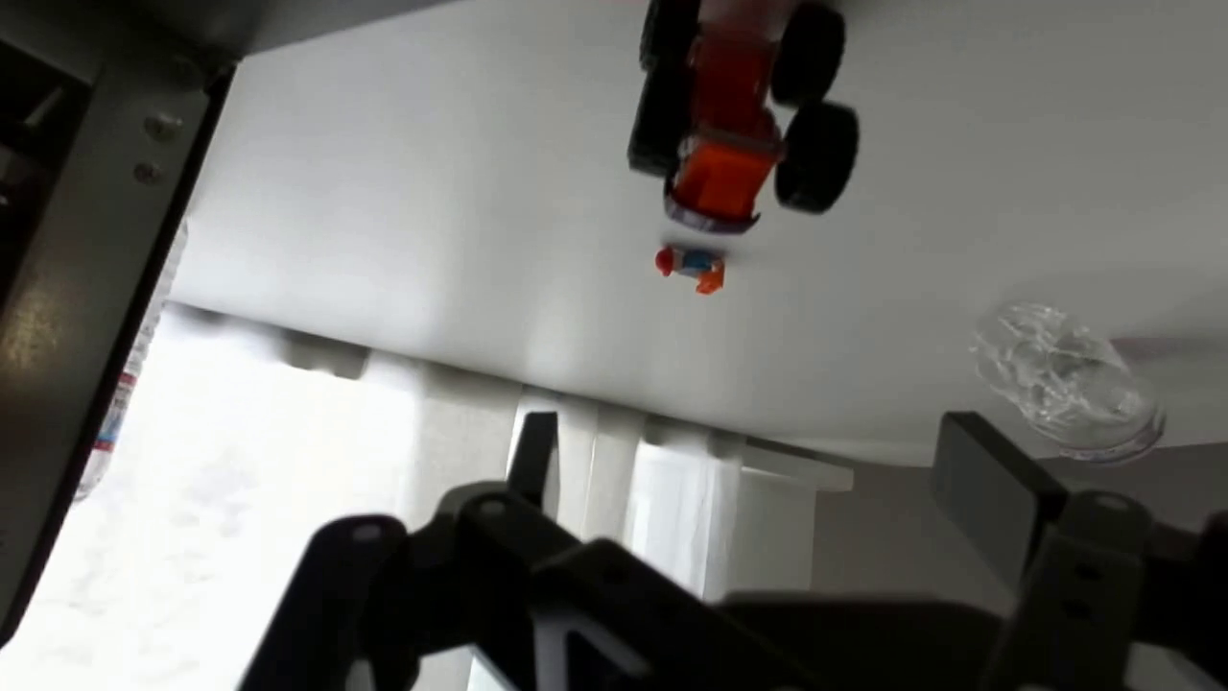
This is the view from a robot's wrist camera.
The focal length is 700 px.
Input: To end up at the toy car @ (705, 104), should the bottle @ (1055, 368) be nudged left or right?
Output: left
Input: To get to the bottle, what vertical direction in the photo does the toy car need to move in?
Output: down
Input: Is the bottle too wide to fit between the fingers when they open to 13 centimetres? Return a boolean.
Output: false
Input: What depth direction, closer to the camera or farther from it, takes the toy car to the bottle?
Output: farther
